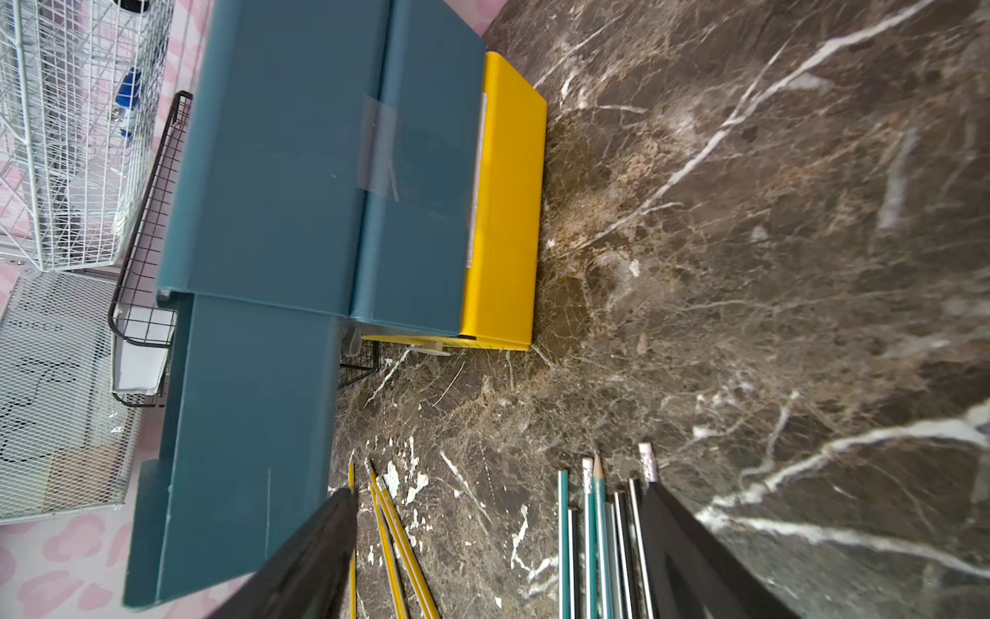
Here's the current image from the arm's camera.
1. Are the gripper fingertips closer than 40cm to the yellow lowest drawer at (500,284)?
yep
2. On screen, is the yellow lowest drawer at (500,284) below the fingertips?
nope
